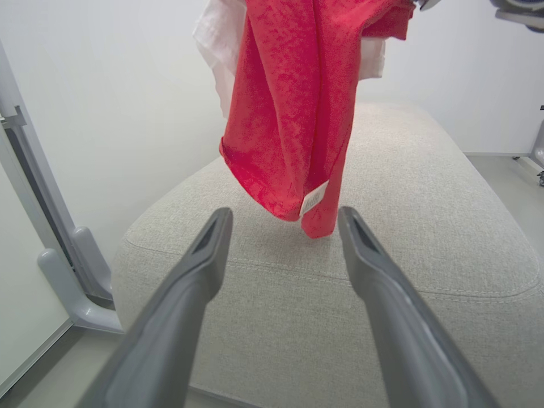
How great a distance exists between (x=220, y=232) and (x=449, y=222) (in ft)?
0.973

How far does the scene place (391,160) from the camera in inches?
17.22

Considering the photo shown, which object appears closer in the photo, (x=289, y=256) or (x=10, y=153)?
(x=289, y=256)

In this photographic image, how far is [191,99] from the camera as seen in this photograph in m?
0.950

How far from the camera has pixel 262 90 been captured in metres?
0.188

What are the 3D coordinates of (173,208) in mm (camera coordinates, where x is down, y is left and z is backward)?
(6, 143, -411)

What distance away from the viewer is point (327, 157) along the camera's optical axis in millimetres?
191

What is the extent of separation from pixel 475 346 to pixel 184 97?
3.133 feet

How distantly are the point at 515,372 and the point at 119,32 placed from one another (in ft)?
3.018

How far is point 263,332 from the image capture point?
30.5 cm

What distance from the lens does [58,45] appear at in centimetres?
53.5

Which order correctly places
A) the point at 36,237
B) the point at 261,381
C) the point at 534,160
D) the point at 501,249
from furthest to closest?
the point at 534,160 > the point at 36,237 > the point at 261,381 > the point at 501,249

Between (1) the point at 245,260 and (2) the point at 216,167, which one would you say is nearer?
(1) the point at 245,260

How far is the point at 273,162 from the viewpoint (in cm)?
21.9

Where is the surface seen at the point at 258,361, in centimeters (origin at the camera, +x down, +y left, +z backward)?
(18.4, 1.6, -32.6)

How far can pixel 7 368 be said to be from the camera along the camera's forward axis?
494 mm

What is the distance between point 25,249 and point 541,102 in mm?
1749

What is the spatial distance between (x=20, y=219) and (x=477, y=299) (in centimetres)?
69.1

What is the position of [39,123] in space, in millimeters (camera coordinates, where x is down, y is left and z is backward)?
(-149, 432, -522)

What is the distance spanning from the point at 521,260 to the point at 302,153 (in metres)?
0.255

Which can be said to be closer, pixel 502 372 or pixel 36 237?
pixel 502 372

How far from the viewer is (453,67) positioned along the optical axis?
1057mm

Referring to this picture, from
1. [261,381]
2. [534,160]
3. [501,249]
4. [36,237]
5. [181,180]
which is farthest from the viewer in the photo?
[534,160]
